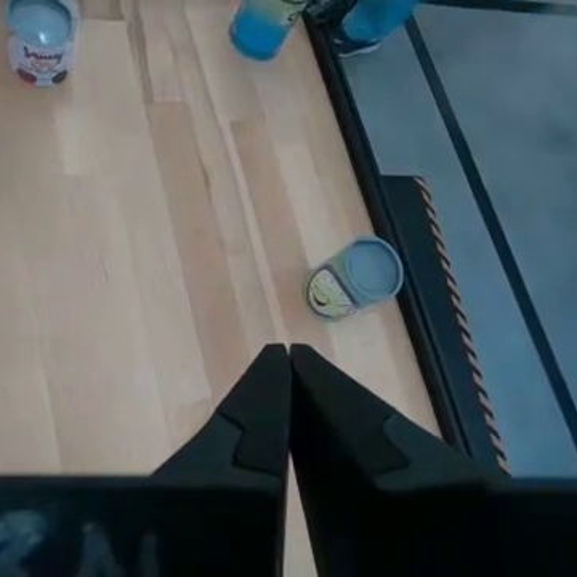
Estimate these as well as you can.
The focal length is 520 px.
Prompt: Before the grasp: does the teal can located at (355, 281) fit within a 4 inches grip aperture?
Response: Yep.

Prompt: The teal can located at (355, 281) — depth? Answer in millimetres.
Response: 484 millimetres.

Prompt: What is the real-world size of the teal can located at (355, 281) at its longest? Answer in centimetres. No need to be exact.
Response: 10 centimetres.

